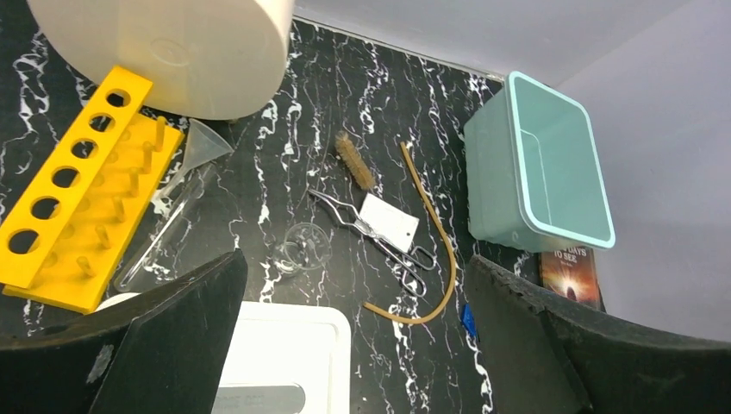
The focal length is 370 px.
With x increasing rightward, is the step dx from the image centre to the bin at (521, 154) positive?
yes
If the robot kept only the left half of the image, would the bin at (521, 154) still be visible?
no
